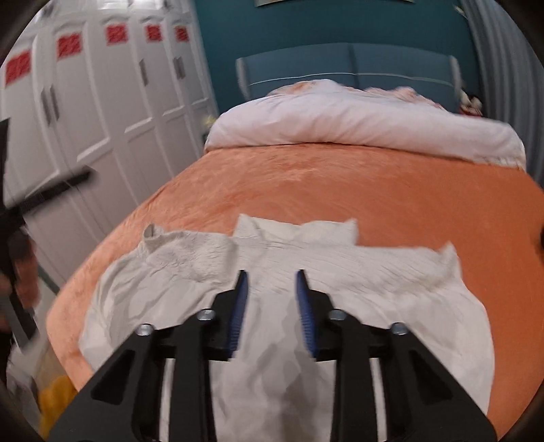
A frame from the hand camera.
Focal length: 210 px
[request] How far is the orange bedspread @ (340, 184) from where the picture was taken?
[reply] 53.1 cm, roughly.
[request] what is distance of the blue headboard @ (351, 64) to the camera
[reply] Roughly 119.5 cm.
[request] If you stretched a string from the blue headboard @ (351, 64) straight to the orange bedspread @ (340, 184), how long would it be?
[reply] I'd say 136.2 cm.
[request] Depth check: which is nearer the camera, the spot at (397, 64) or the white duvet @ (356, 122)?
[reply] The white duvet @ (356, 122) is closest.
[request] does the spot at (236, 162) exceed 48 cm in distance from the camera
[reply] Yes.
